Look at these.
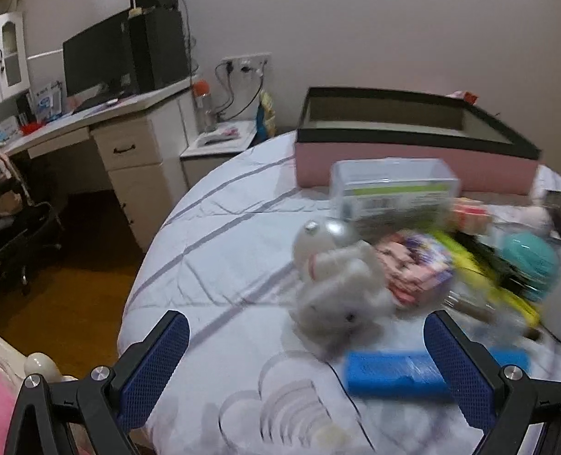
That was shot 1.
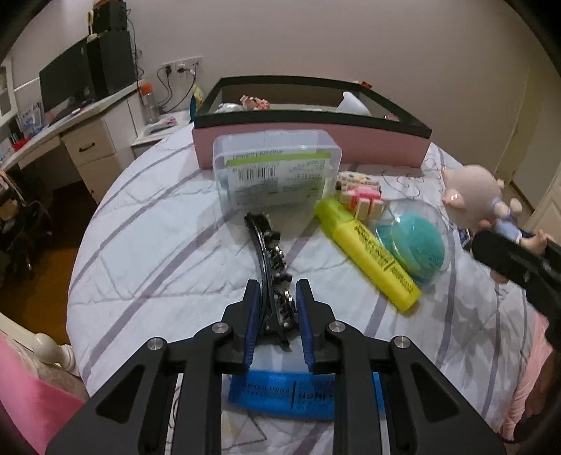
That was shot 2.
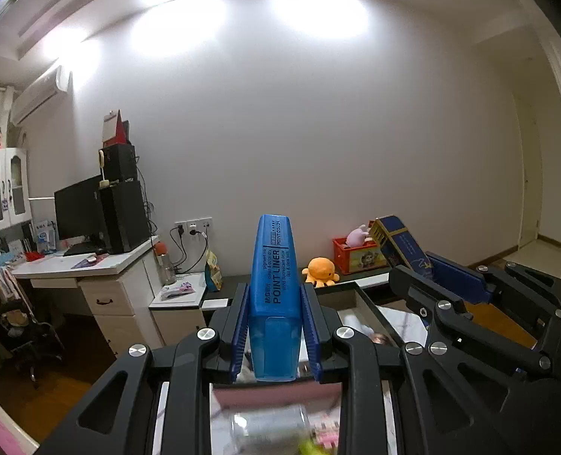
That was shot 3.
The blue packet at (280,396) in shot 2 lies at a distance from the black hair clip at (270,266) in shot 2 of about 7.3 cm.
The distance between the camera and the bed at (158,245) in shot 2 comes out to 14.1 cm.
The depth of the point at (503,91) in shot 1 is 103.1 cm.
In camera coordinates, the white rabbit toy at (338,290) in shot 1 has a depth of 12.4 cm.
